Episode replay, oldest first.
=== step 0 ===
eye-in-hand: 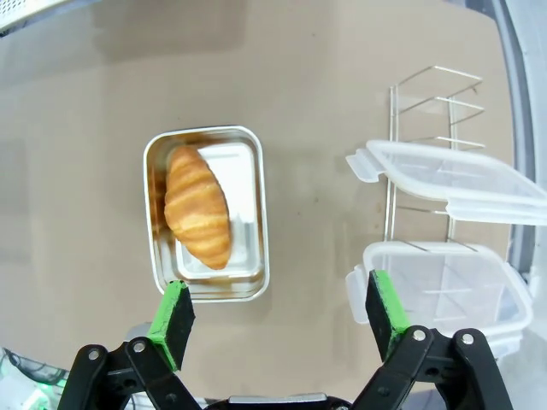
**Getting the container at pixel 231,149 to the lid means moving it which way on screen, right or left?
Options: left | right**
right

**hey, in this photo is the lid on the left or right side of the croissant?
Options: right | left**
right

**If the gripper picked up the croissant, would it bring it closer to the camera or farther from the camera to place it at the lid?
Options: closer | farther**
closer

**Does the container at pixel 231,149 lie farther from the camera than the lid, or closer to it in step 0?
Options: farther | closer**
farther

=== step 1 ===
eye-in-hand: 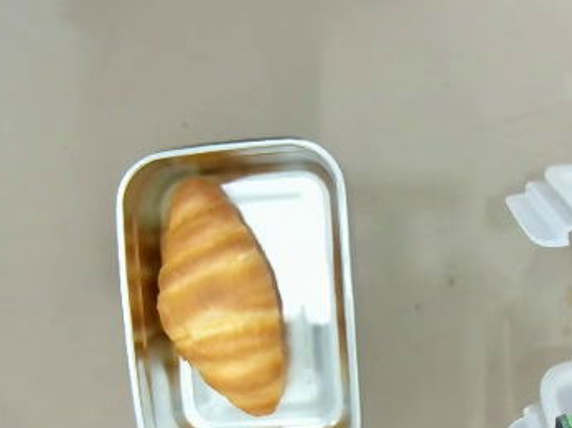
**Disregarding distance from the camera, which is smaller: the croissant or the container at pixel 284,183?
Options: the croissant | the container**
the croissant

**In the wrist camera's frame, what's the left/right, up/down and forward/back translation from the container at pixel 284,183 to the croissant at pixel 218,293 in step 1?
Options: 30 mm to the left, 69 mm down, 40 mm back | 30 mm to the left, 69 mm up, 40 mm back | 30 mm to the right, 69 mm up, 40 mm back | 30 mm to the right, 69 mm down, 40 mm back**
30 mm to the left, 69 mm down, 40 mm back

